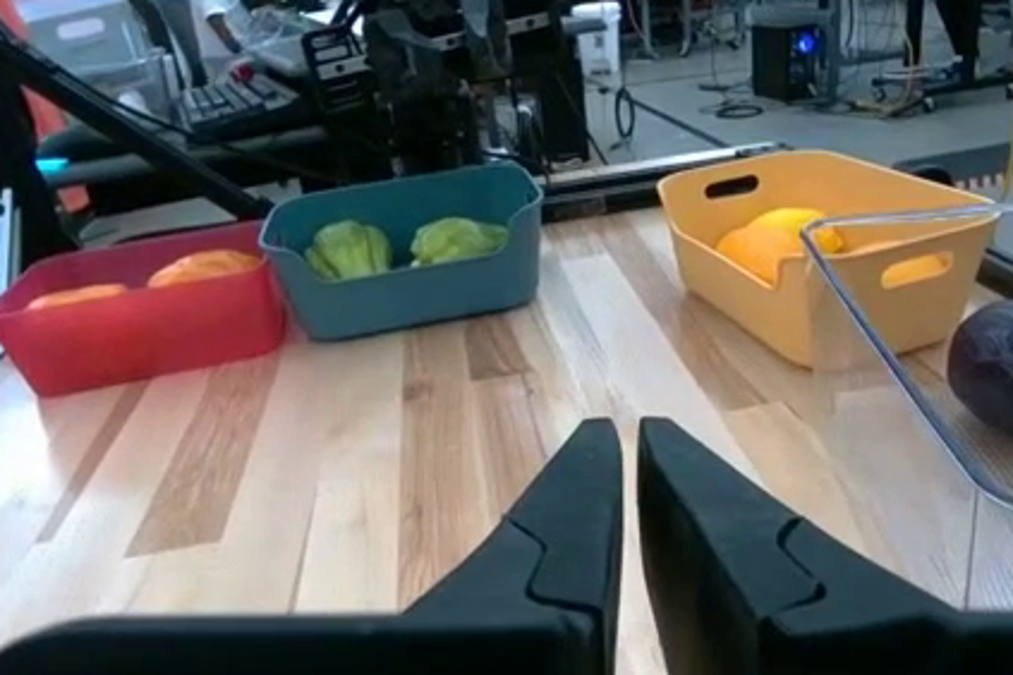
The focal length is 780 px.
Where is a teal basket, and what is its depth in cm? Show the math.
Location: (413, 295)
Edge pixels: (279, 275), (539, 228)
Apparent size = sqrt((539 - 279)^2 + (275 - 228)^2) = 264 px
True size ≈ 18.2 cm
Distance = focal length * true size / apparent size = 780 * 18.2 / 264 = 53.8 cm
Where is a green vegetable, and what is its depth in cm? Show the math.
Location: (348, 250)
Edge pixels: (310, 250), (389, 250)
Apparent size = 389 - 310 = 79 px
True size ≈ 6.0 cm
Distance = focal length * true size / apparent size = 780 * 6.0 / 79 = 59.2 cm
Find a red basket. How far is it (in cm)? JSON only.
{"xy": [142, 333], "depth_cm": 53.1}
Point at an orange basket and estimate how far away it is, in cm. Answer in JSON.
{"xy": [717, 197], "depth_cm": 58.8}
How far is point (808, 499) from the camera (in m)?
0.359
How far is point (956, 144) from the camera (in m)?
3.816
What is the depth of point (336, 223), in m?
0.644
